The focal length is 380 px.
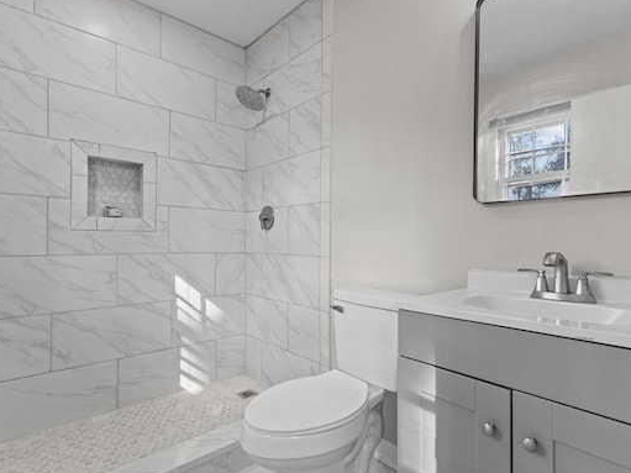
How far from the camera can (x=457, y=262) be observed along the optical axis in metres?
1.52

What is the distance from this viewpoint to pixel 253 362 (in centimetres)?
260

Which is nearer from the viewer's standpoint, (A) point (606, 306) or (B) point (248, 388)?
(A) point (606, 306)

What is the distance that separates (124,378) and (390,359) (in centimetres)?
160

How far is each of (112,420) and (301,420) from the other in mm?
1359

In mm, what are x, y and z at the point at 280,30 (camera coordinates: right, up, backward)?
(-219, 1302, -2466)

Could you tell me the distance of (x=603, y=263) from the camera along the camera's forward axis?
117cm

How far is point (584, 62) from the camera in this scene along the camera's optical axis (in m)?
1.22

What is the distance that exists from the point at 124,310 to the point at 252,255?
862 mm

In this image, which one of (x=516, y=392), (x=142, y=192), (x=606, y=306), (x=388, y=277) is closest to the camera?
(x=516, y=392)

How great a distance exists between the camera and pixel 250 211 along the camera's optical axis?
270 centimetres

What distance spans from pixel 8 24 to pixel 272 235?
1677 millimetres

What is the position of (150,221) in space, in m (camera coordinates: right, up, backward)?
(-0.98, 0.09, -2.29)

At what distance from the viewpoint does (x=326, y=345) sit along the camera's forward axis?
207 cm

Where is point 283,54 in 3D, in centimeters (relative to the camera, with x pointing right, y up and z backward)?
(-20, 114, -244)

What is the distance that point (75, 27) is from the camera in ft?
6.82

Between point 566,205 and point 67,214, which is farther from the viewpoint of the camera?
point 67,214

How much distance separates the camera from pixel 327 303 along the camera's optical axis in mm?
2084

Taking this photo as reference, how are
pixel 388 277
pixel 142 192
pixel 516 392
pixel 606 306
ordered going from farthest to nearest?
1. pixel 142 192
2. pixel 388 277
3. pixel 606 306
4. pixel 516 392

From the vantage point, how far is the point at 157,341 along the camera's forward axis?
90.8 inches

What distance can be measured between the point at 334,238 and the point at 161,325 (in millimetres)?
1190

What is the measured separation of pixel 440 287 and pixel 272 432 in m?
0.86

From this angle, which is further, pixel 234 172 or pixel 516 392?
pixel 234 172
